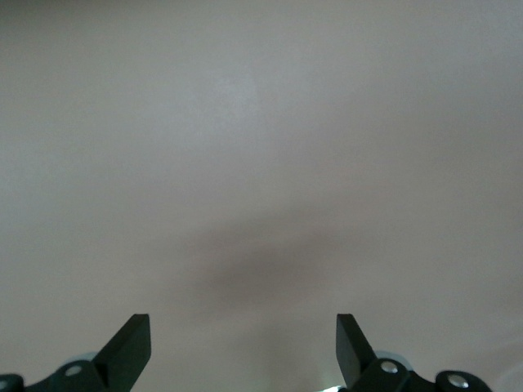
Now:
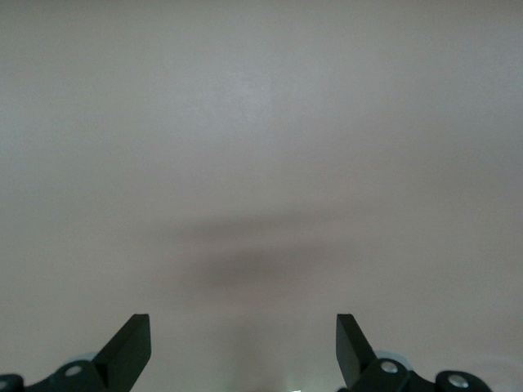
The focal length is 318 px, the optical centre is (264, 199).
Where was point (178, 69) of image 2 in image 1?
[155, 78]
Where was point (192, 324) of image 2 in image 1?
[216, 336]
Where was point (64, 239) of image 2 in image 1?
[70, 272]
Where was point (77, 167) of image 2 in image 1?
[70, 196]
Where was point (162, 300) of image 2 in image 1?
[181, 317]
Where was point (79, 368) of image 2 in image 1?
on the gripper
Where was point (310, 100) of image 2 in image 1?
[295, 84]
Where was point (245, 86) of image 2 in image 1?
[227, 83]
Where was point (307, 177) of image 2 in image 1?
[307, 165]
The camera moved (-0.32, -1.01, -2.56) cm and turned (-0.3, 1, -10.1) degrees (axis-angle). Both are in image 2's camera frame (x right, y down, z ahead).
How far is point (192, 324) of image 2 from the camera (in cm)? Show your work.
Same point in image 1: (216, 336)
Lens distortion: small
Corrected for the turn = (216, 336) rotated by (0.3, -1, 10.1) degrees = (187, 323)
Disparity in x = 187 - 192 = -5 px, too small to triangulate
Depth: about 66.3 cm
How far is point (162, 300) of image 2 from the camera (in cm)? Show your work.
Same point in image 1: (181, 317)
Lens distortion: small
Corrected for the turn = (181, 317) rotated by (0.3, -1, 10.1) degrees = (156, 299)
Disparity in x = 156 - 162 = -6 px, too small to triangulate
Depth: about 65.1 cm
